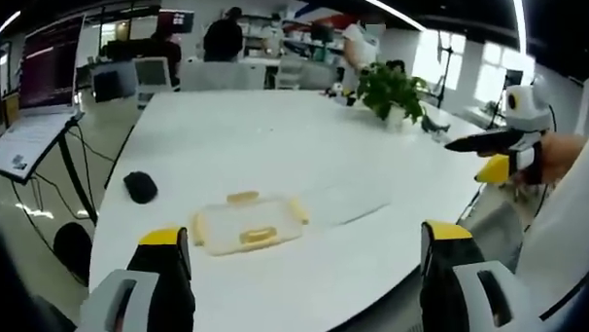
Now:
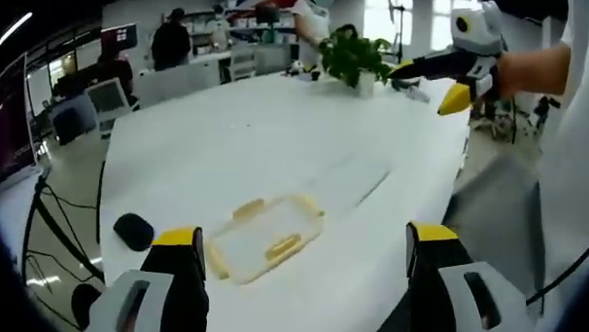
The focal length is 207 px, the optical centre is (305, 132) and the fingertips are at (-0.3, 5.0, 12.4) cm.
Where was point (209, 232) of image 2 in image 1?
[202, 205]
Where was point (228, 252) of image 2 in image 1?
[210, 225]
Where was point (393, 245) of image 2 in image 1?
[369, 266]
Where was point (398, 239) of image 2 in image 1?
[376, 262]
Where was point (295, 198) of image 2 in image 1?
[287, 201]
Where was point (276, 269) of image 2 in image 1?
[249, 253]
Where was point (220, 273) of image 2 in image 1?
[196, 240]
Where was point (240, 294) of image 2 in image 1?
[210, 263]
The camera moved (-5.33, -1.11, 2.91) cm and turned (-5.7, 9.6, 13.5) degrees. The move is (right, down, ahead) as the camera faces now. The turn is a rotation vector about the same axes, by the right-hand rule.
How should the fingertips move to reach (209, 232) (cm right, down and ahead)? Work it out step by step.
Match in image 1: (202, 205)
Lens distortion: too large to triangulate
Depth ≈ 29.3 cm
Right of the camera ≈ -16.2 cm
Down from the camera ≈ 16.8 cm
From the fingertips = (right, down, depth) - fingertips = (-16.2, 16.8, 29.3) - (-0.3, 5.0, 12.4) = (-15.9, 11.8, 16.9) cm
Between the fingers? no
